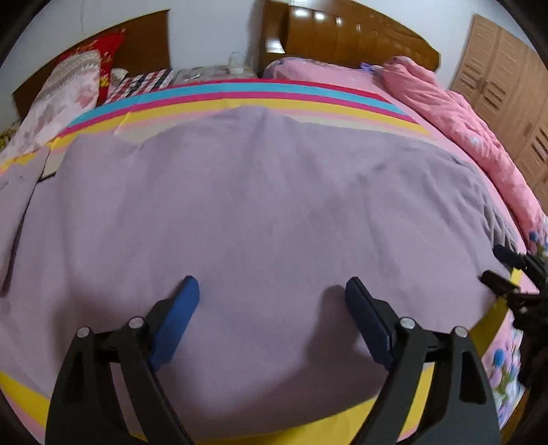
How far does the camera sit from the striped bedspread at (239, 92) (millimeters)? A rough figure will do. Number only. 310
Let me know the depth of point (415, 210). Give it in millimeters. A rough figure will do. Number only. 165
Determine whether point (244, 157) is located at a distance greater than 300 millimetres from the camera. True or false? false
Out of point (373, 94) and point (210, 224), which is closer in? point (210, 224)
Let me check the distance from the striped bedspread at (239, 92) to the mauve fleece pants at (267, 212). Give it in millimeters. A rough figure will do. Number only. 280
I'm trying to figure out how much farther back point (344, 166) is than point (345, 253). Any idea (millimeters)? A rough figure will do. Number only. 52
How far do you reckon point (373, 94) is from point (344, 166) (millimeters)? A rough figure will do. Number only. 444
